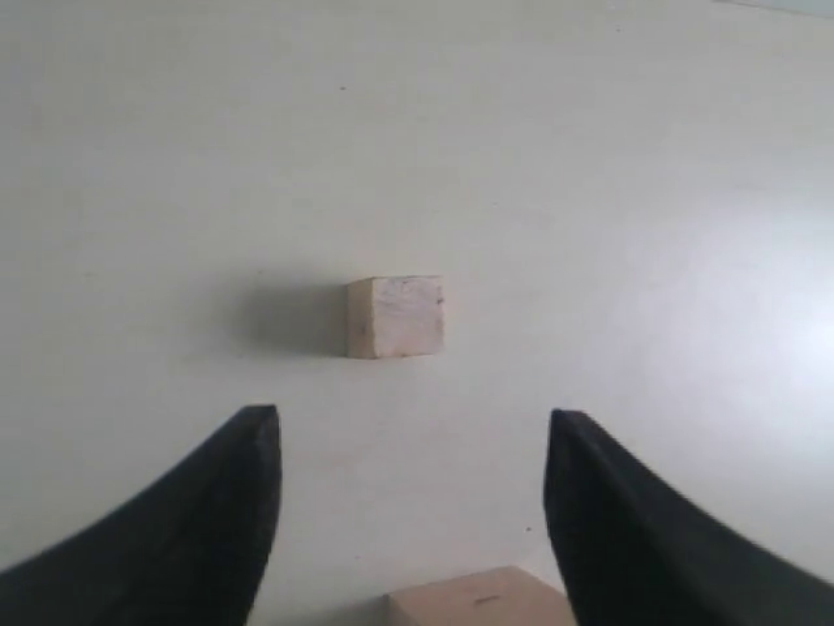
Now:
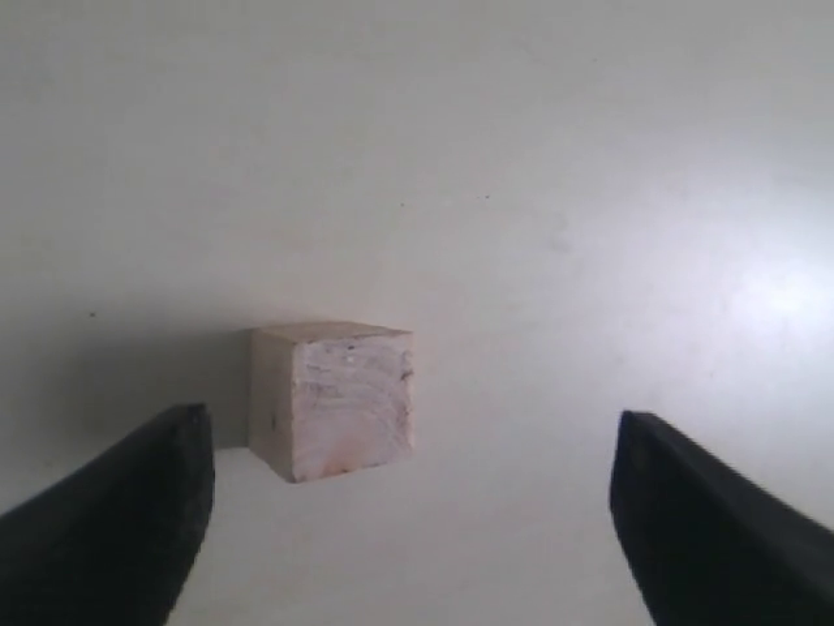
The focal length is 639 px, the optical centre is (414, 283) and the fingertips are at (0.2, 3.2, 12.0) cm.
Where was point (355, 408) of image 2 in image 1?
[409, 318]
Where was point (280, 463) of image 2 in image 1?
[367, 351]
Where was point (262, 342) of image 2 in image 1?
[353, 288]
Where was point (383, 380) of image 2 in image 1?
[426, 303]
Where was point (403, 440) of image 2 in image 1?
[439, 339]
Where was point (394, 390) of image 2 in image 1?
[433, 309]
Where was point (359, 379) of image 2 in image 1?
[412, 301]
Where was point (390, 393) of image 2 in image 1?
[430, 311]
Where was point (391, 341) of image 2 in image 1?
[429, 279]
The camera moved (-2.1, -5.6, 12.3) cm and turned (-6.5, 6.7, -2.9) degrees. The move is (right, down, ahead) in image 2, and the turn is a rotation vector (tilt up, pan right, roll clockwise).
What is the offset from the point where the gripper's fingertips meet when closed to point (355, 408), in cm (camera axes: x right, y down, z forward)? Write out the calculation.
Match in image 1: (409, 318)
Lens distortion: small
With the camera's turn undone = (409, 318) rotated by (6.5, -6.7, 2.9) degrees = (334, 243)
Parallax in y = 243 - 408 = -165 px
Pixels from centre = 243 - 283 = -40 px
Depth = (focal length × move down - pixels from centre × move ahead) / parallax = (639 × (-5.6) - (-40) × 12.3) / (-165) = (-3578.4 - (-492)) / (-165) = -3086.4 / (-165) = 18.7 cm
Right of the camera = (x - centre x) × depth / focal length = (355 - 414) × 18.7 / 639 = -1.7 cm
Down from the camera = (y - centre y) × depth / focal length = (408 - 283) × 18.7 / 639 = 3.7 cm
From the fingertips = (right, down, depth) - fingertips = (-1.7, 3.7, 18.7) - (0.2, 3.2, 12.0) = (-1.9, 0.5, 6.7) cm
Between the fingers? no
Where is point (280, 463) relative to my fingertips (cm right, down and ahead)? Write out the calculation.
Match in image 1: (367, 351)
Lens distortion: small
With the camera's turn undone = (367, 351) rotated by (6.5, -6.7, 2.9) degrees = (290, 274)
Parallax in y = 274 - 463 = -189 px
Pixels from centre = 274 - 283 = -9 px
Depth = (focal length × move down - pixels from centre × move ahead) / parallax = (639 × (-5.6) - (-9) × 12.3) / (-189) = (-3578.4 - (-110.7)) / (-189) = -3467.7 / (-189) = 18.3 cm
Right of the camera = (x - centre x) × depth / focal length = (280 - 414) × 18.3 / 639 = -3.8 cm
Down from the camera = (y - centre y) × depth / focal length = (463 - 283) × 18.3 / 639 = 5.2 cm
From the fingertips = (right, down, depth) - fingertips = (-3.8, 5.2, 18.3) - (0.2, 3.2, 12.0) = (-4.0, 2.0, 6.3) cm
Between the fingers? no
